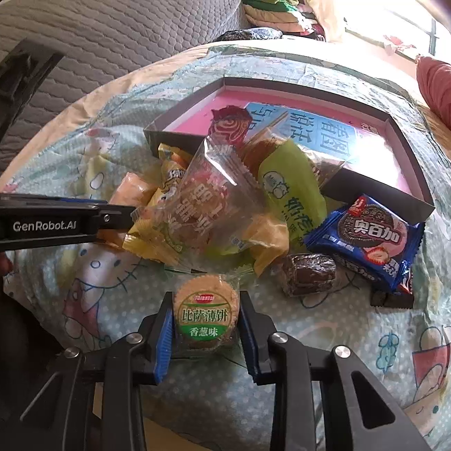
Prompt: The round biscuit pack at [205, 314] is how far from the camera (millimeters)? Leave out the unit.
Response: 97

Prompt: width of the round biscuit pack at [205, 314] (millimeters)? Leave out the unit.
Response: 31

